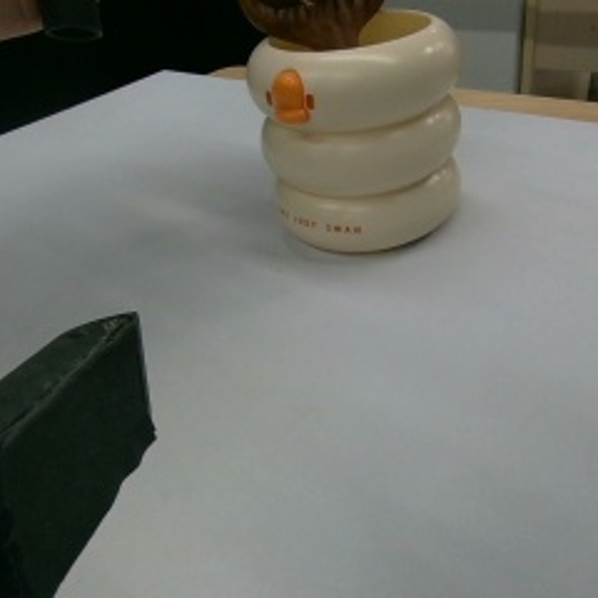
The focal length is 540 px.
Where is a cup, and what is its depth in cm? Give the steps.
Position in the image: (357, 138)
Edges: (348, 49), (394, 248)
Size in the image = √((394 - 348)² + (248 - 49)²) = 204 px
Physical size ≈ 9.5 cm
Depth = focal length · physical size / size in the image = 540 · 9.5 / 204 = 25.1 cm
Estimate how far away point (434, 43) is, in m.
0.24
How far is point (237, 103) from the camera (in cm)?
50.9
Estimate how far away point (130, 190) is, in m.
0.38
